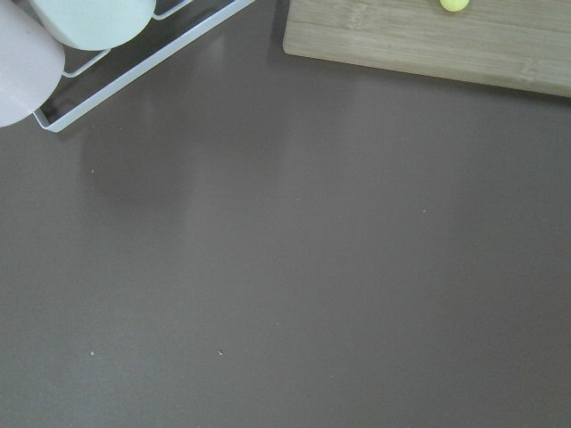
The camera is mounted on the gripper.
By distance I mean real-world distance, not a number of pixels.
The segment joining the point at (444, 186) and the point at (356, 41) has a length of 13.3 cm.
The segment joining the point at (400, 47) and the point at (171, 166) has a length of 20.5 cm.
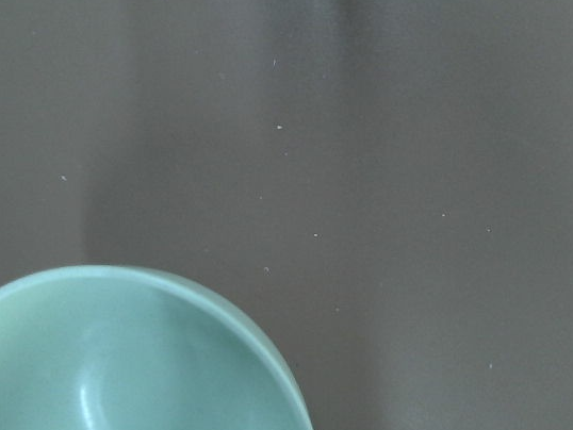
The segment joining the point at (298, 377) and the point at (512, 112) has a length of 18.7 cm.
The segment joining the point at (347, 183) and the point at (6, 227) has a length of 21.4 cm.
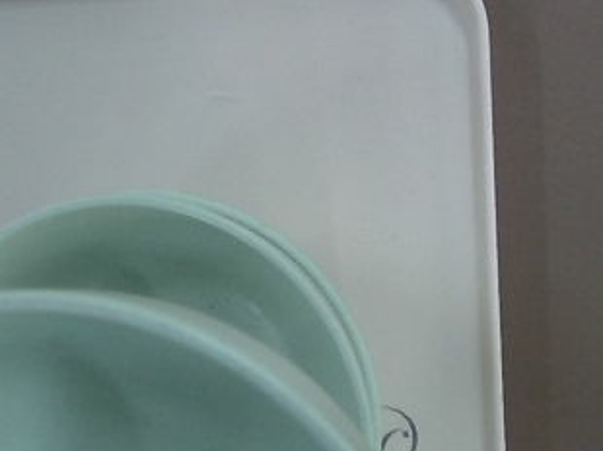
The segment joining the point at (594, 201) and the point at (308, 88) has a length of 10.1 cm.
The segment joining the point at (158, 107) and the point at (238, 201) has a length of 4.2 cm.
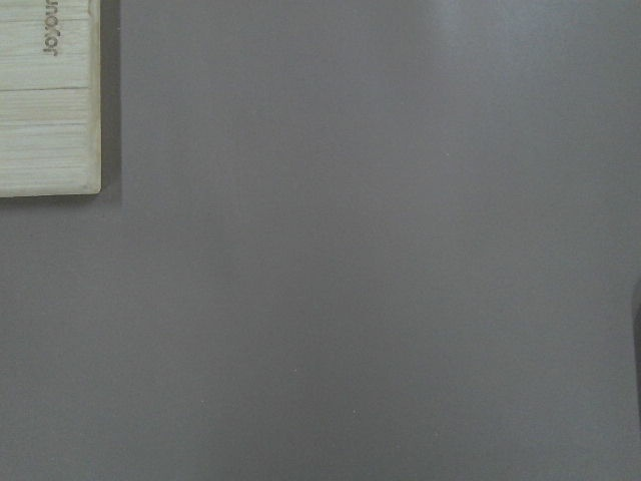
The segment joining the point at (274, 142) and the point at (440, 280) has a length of 14.2 cm.
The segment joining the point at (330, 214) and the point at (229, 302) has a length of 8.6 cm.
